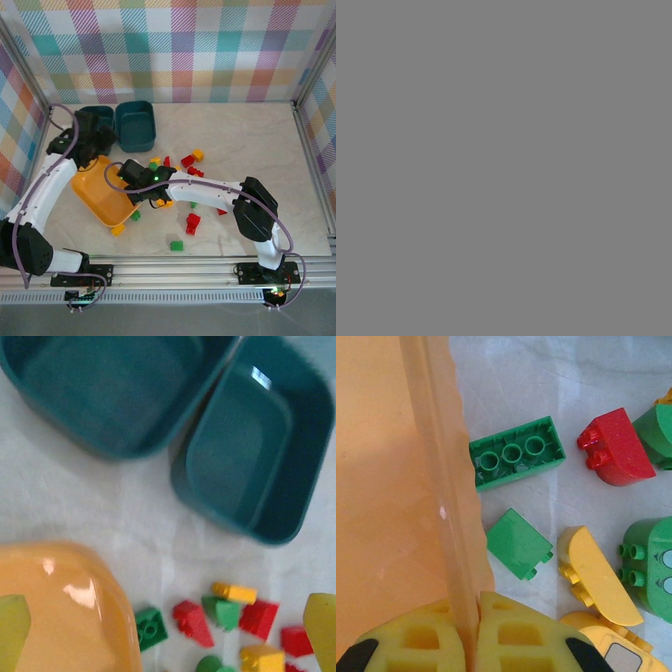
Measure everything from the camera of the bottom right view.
the small green brick @ (517,544) span across:
3.8 cm
sensor-to-long green brick @ (516,460) distance:
18.2 cm
the small green brick @ (517,544) to the long green brick @ (516,460) straight line:
5.5 cm
